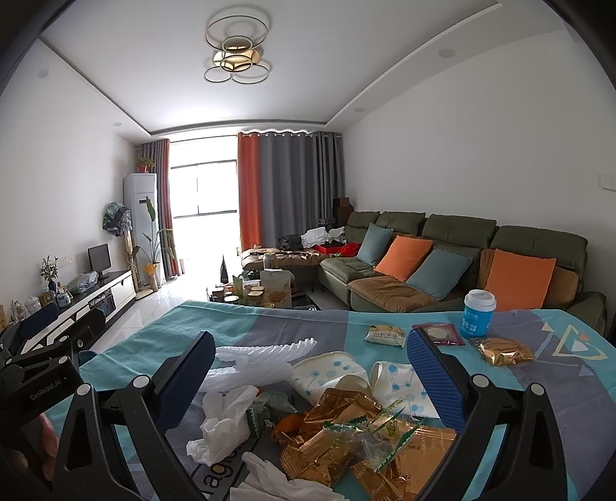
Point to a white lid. <480, 299>
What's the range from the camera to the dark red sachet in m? about 0.348 meters
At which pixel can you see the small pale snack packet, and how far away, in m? <384, 334>, 0.352 meters
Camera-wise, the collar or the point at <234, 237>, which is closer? I'd need a view that shows the collar, and this one doesn't.
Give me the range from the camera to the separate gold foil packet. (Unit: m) about 0.243 meters
